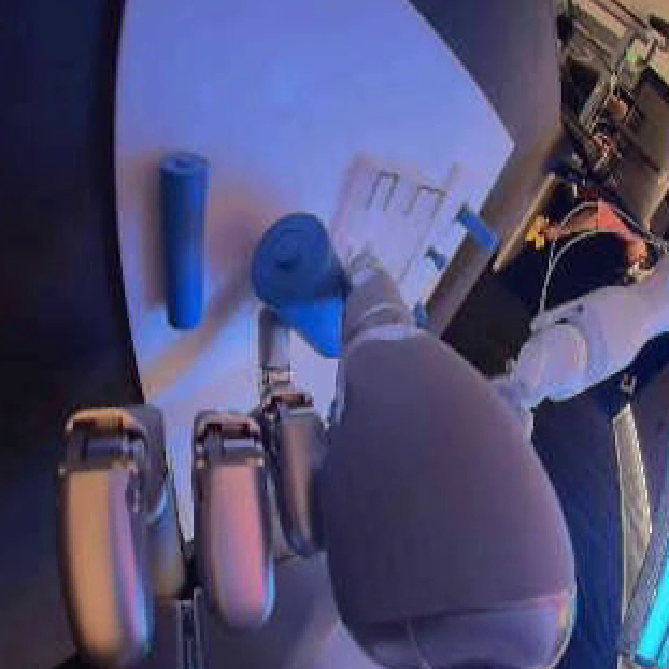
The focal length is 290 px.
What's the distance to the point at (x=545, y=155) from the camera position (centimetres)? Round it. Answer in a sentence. The z-distance from the camera to the point at (x=545, y=155) is 45 centimetres.
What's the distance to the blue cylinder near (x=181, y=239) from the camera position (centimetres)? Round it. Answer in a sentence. The z-distance from the camera to the blue cylinder near (x=181, y=239) is 8 centimetres.
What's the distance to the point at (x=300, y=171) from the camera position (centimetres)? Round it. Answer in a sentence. The z-distance from the camera to the point at (x=300, y=171) is 12 centimetres.
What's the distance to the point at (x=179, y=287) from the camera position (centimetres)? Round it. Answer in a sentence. The z-distance from the camera to the point at (x=179, y=287) is 9 centimetres.
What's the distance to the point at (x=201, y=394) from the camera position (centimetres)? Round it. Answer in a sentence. The z-distance from the camera to the point at (x=201, y=394) is 15 centimetres.
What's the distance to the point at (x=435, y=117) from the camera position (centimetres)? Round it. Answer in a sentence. The z-distance from the camera to the point at (x=435, y=117) is 16 centimetres.
